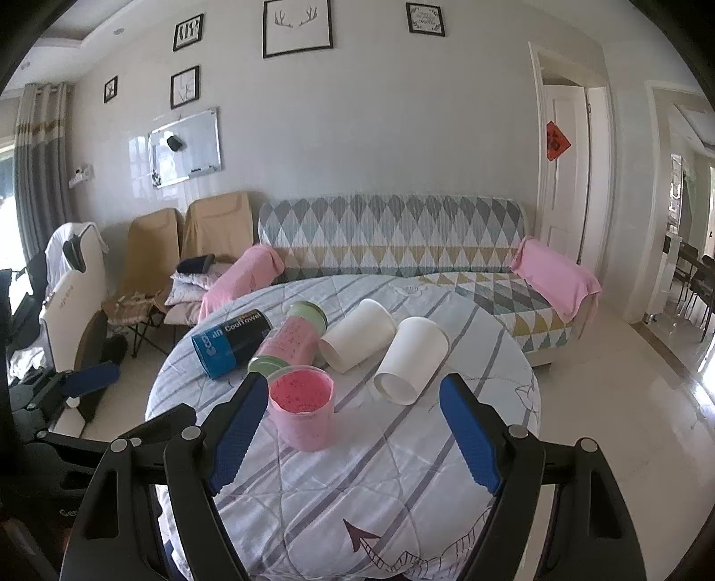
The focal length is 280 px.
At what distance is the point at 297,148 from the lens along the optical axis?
1388 millimetres

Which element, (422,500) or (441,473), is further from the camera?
(441,473)

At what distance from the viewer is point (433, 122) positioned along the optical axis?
131.4cm

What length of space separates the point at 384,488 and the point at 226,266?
4.927 ft

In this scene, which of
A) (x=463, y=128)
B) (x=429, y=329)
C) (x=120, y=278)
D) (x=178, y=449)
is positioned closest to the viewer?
(x=178, y=449)

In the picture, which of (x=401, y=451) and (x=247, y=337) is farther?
(x=247, y=337)

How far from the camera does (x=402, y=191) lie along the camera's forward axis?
1.511 metres

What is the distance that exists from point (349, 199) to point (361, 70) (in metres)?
0.830

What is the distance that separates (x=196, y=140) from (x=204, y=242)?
0.683 metres

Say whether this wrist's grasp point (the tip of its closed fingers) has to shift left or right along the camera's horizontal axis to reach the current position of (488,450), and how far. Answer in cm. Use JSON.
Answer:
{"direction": "right", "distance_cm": 4.0}

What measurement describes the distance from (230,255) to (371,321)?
4.745 ft

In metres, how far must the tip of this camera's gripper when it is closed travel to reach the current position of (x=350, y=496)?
0.146

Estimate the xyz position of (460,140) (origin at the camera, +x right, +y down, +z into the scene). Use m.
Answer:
(0.649, -0.998, 1.356)

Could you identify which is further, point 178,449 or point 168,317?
point 168,317

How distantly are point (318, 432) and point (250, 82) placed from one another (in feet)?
5.996

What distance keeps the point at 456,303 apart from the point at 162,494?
0.527 m

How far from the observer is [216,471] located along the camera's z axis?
6.1cm

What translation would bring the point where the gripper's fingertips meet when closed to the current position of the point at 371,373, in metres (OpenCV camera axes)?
(0.023, 0.049, 0.214)

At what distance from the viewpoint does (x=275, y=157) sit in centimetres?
140.7

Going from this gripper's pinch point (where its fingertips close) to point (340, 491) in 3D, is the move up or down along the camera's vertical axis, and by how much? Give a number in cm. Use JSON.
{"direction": "down", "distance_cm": 12.6}

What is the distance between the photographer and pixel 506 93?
117.0 centimetres

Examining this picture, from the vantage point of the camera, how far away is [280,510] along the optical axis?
0.185 meters

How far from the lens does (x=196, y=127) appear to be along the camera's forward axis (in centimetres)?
125.7

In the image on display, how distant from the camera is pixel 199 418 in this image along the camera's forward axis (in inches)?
10.71

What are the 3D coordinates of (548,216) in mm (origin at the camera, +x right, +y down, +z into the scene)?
(1877, -855, 2059)

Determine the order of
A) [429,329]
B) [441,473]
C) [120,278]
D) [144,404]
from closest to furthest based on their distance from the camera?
[441,473] < [429,329] < [144,404] < [120,278]

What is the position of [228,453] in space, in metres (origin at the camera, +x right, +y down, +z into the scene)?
(-0.040, 0.047, 0.072)
